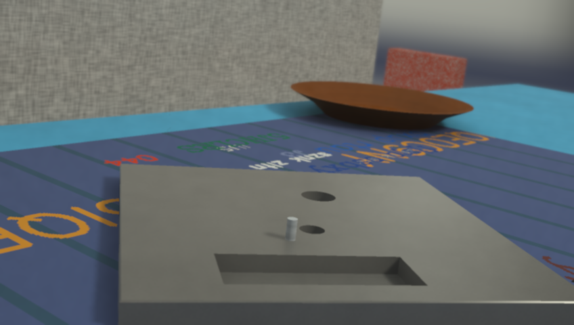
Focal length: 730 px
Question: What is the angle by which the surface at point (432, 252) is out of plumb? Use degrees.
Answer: 90°

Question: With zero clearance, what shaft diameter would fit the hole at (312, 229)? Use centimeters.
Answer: 1cm

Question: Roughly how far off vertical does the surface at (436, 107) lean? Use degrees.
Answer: 64°

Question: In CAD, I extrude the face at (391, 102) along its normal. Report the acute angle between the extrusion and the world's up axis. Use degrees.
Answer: 27°

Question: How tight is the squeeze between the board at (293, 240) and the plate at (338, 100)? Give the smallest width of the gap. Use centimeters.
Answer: 16cm

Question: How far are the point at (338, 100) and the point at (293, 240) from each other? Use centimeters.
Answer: 40cm

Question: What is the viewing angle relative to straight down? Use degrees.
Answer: 76°

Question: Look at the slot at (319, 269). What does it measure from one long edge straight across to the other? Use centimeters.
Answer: 3cm

